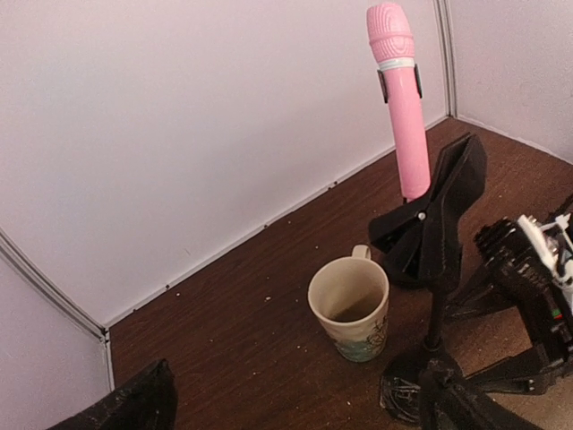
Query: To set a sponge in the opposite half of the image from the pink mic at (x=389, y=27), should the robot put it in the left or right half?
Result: left
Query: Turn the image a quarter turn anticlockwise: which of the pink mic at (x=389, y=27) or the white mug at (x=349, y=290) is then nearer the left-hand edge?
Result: the pink mic
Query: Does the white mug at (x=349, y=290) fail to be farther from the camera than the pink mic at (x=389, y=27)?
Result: no
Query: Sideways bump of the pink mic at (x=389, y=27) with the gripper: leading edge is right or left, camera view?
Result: right
